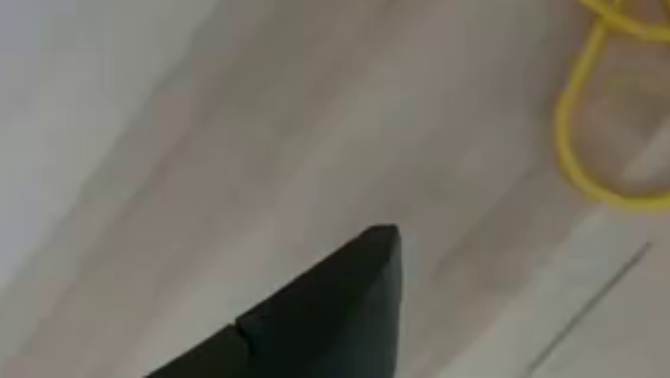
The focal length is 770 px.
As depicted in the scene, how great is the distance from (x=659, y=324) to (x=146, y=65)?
103 mm

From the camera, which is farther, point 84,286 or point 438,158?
point 84,286

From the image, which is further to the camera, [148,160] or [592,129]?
[148,160]

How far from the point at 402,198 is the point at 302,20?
0.118 feet

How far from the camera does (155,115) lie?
14.8 cm

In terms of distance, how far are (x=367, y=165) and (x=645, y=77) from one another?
51 mm

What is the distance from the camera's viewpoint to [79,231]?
0.508 ft

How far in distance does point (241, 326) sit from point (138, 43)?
3.29 inches

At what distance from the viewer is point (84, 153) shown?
0.15 metres

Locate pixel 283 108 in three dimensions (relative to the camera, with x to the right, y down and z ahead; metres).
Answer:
(-0.008, -0.014, 0.141)

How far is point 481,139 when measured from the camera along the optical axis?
13.3 centimetres

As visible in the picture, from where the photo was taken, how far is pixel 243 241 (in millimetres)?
147

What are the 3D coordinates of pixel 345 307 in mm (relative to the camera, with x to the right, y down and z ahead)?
(1, 12, 81)

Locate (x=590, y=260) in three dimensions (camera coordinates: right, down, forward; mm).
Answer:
(44, 13, 130)

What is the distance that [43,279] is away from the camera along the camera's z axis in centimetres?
15.8

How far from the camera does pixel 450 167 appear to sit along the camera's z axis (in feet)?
0.44

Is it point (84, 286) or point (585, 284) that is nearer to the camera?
point (585, 284)

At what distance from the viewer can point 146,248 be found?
5.98 inches

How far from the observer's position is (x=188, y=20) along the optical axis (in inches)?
5.67

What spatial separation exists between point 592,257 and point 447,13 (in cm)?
5.0

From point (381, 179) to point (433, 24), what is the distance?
0.094 feet
